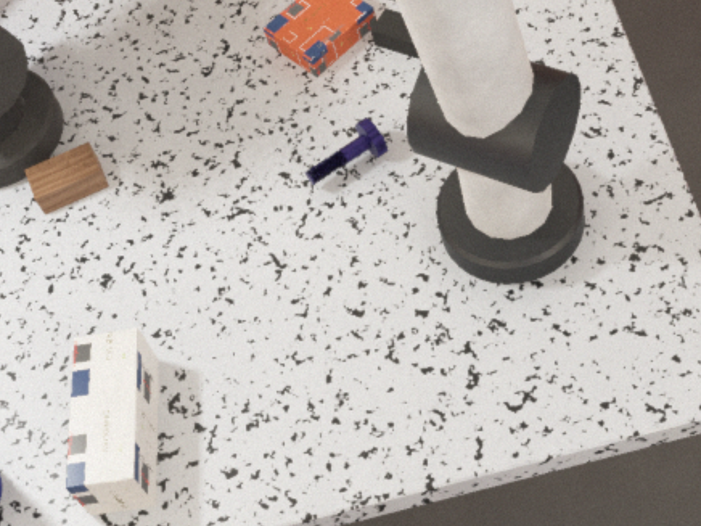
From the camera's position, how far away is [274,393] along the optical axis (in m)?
1.168

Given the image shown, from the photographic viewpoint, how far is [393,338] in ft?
3.851

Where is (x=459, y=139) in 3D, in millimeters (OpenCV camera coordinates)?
(84, -96, 1044)

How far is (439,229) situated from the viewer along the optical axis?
46.72 inches

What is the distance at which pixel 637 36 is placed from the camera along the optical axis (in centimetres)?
218.7

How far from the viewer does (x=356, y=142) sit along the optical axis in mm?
1258

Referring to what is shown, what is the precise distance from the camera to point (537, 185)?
1.057 m

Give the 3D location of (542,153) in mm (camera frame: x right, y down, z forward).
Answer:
(149, -85, 1041)

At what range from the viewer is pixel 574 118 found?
1086 mm

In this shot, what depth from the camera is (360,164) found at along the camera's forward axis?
1.277 meters

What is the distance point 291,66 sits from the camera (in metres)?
1.357
